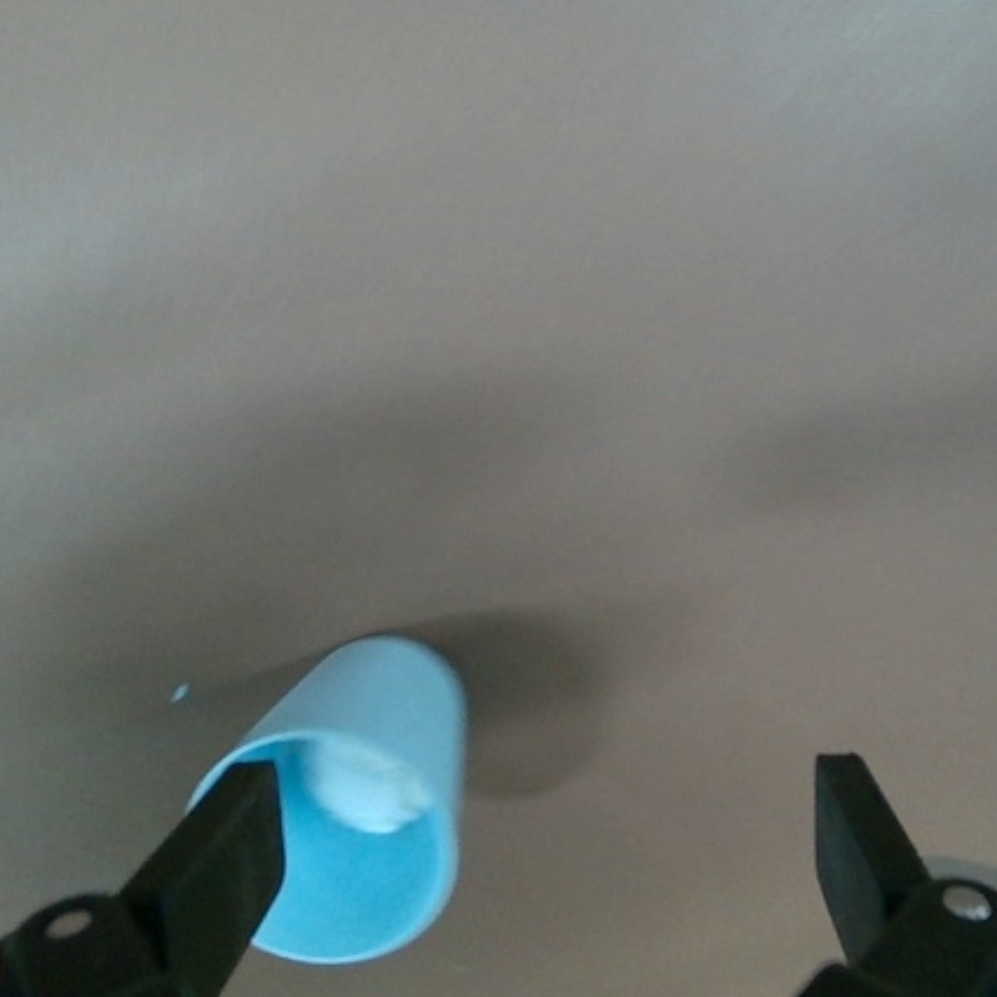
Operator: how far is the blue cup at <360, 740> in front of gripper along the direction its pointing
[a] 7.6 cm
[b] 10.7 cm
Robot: a
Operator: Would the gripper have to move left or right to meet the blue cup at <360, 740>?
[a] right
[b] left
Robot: b
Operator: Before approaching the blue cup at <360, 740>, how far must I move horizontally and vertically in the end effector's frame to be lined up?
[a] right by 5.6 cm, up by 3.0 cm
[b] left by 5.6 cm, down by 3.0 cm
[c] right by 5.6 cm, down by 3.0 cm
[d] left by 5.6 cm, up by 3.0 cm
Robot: b
